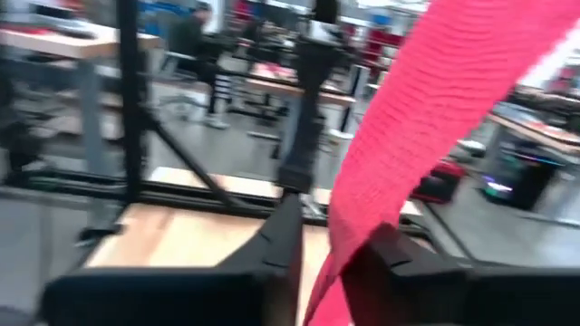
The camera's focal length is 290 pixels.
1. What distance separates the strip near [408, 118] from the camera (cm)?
about 6.9 cm
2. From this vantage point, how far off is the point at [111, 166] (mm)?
about 1516 mm
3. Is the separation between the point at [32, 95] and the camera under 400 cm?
yep
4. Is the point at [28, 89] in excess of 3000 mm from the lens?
nope
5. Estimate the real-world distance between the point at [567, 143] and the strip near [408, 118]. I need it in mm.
about 3235 mm
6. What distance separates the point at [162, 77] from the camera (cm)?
about 331.9 cm
